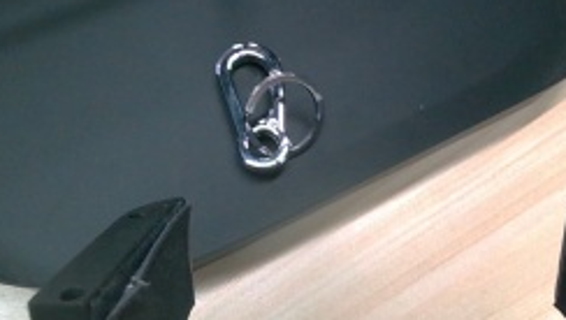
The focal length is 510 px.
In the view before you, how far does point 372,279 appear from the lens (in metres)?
0.17

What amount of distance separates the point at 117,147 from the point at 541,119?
170mm

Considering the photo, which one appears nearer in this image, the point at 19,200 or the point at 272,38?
the point at 19,200

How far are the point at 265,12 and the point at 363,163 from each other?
0.07m

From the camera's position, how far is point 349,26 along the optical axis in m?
0.21

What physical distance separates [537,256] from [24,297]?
181 mm

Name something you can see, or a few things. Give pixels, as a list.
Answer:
- carabiner keyring (263,110)

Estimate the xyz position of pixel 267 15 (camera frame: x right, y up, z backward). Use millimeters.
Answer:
(-5, 56, -202)

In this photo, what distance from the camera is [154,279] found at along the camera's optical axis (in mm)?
80

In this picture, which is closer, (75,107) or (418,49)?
(75,107)

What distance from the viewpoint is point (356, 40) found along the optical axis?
0.20 m

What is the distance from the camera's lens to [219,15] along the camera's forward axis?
0.651ft

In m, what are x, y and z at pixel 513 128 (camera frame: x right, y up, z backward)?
(0.097, 0.013, -0.204)

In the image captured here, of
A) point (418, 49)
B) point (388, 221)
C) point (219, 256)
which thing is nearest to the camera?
point (219, 256)

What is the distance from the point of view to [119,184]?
0.567 ft

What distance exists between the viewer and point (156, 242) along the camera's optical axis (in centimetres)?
8.2

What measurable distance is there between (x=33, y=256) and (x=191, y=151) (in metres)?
0.06

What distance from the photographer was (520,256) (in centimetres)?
18.6
